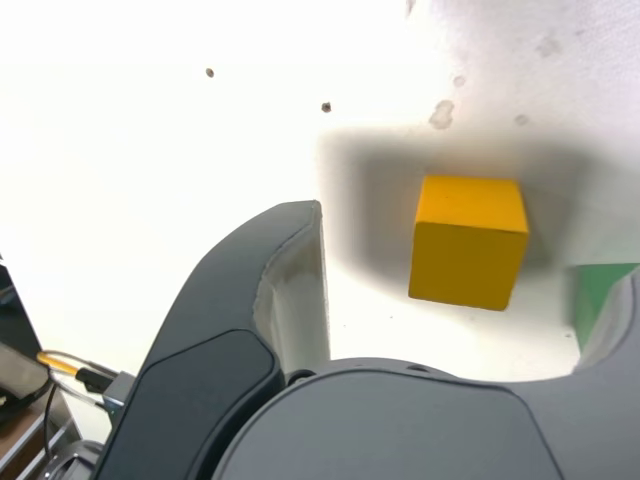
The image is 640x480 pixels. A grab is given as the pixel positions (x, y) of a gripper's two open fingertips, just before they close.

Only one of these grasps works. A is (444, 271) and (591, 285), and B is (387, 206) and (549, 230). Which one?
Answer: B

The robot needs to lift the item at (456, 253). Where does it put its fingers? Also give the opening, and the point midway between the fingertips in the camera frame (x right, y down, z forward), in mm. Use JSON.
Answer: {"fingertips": [[393, 220], [541, 234]], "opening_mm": 62, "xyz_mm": [65, -6, 172]}

